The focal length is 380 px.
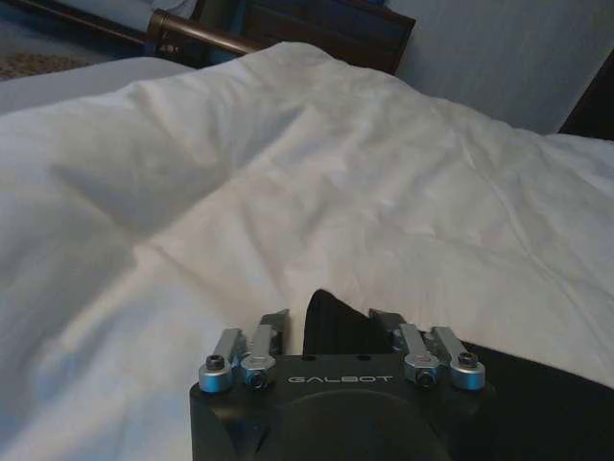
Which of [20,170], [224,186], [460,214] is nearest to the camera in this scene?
[20,170]

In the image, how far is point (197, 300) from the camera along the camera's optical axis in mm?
208

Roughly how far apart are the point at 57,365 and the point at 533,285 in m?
0.337

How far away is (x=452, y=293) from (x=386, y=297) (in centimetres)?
5.9

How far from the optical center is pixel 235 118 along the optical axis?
0.424 m

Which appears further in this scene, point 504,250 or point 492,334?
point 504,250

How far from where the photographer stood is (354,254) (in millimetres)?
289

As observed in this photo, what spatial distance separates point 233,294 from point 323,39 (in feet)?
9.177

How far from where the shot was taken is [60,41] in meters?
2.679

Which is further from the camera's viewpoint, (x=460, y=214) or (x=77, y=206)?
(x=460, y=214)

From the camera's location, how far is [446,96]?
3162 millimetres

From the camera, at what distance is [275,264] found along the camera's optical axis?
10.14 inches

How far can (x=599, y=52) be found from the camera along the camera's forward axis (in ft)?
9.613

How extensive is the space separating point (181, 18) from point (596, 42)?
3.159 meters

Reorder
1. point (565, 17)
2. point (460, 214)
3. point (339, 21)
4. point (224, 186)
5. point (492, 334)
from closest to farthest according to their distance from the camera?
1. point (492, 334)
2. point (224, 186)
3. point (460, 214)
4. point (339, 21)
5. point (565, 17)

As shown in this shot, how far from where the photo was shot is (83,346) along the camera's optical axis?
16.4 cm

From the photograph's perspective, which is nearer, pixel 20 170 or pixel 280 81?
pixel 20 170

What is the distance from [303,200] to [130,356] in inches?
8.54

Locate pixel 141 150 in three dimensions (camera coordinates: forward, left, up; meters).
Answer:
(0.271, 0.120, 0.061)

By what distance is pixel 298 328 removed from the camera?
8.34 inches

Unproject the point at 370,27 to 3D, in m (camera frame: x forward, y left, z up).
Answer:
(2.570, -0.423, 1.420)

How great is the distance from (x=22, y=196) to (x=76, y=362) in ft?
0.261

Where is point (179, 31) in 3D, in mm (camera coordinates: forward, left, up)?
(1375, 471, 747)
